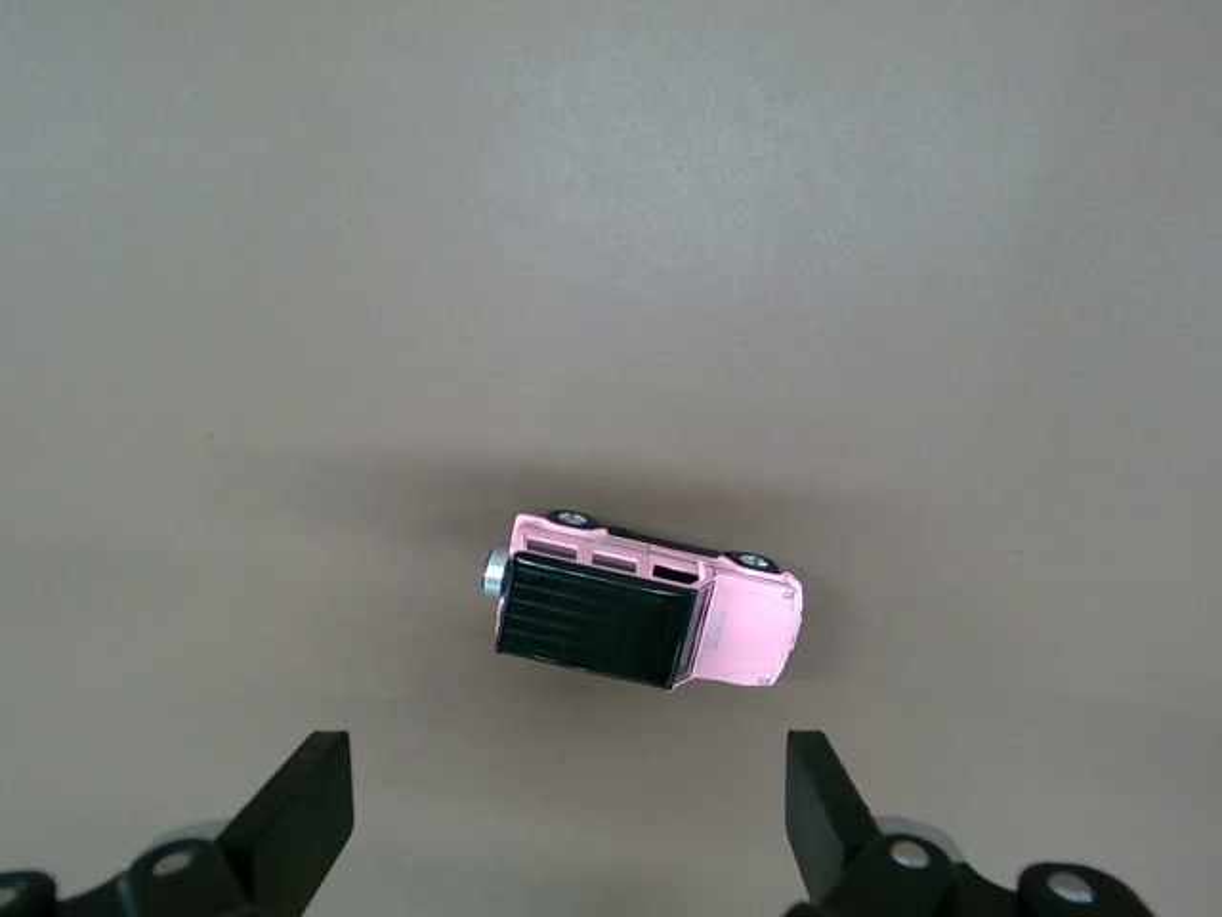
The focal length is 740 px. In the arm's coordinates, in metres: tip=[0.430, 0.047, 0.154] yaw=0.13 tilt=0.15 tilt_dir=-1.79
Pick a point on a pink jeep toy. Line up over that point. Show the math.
Pink jeep toy: pixel (604, 600)
Spot straight below the gripper: (605, 561)
Error right in the image ≈ 0.000 m
Error up in the image ≈ -0.012 m
Image right, in the arm's axes = (cos(yaw), sin(yaw)) = (cos(0.13), sin(0.13)) = (0.992, 0.130)
Image up, in the arm's axes = (-sin(yaw), cos(yaw)) = (-0.130, 0.992)
Move = error right × image right + error up × image up = 0.000 × (0.992, 0.130) + (-0.012) × (-0.130, 0.992) = (0.002, -0.012) m
New position = tip + move = (0.430, 0.047) + (0.002, -0.012) = (0.432, 0.035) m
Length of the move = √(0.002² + (-0.012)²) = 0.012 m
Lined up before moving (within 0.02 m)? 0.012 < 0.02, so yes
